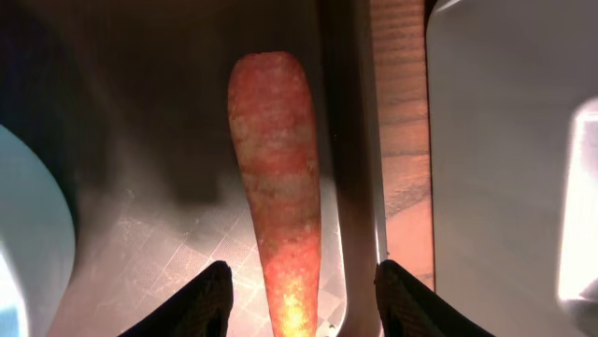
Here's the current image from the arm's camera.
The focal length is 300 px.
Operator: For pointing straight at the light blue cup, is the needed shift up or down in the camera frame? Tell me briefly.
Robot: Up, in its own frame.
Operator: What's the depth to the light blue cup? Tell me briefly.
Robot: 3.4 inches from the camera.
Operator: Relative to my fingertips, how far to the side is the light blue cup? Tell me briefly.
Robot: 2.9 inches to the left or so.
